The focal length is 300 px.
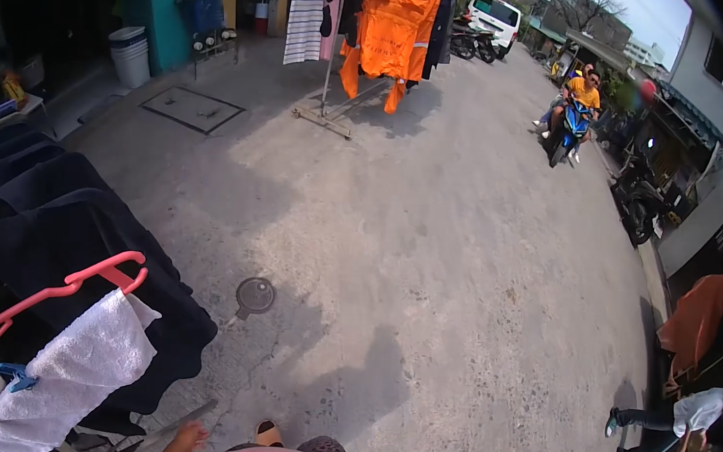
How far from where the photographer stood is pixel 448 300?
1633 millimetres

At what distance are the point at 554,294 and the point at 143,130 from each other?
347.1cm

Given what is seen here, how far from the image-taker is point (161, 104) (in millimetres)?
2103

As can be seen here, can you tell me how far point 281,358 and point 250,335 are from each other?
0.174 metres

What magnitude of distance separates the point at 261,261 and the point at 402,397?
0.978 meters

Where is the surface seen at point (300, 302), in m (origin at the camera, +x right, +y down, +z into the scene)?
(-0.292, 0.371, 1.400)

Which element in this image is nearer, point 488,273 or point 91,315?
point 91,315

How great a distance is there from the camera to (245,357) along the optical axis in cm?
114.7

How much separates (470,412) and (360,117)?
2.351 metres

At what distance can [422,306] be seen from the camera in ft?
5.136

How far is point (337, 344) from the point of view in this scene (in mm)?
1324

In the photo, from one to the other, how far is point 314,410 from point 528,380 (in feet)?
4.159

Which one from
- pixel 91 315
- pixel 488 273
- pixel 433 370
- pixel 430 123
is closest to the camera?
pixel 91 315

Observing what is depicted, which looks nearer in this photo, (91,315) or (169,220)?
(91,315)

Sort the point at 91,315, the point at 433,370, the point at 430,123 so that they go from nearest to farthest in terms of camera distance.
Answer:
the point at 91,315 < the point at 433,370 < the point at 430,123

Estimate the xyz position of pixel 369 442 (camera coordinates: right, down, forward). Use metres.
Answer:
(0.075, 0.916, 1.046)

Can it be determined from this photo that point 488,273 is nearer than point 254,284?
No

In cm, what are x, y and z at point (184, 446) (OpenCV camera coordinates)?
(-31.3, 41.1, 37.2)

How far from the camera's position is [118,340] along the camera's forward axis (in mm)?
216

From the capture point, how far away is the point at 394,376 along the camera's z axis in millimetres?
1293

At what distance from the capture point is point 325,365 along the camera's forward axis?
1.232 meters

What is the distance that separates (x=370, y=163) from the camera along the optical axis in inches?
84.26

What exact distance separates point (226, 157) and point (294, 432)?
170.1 centimetres
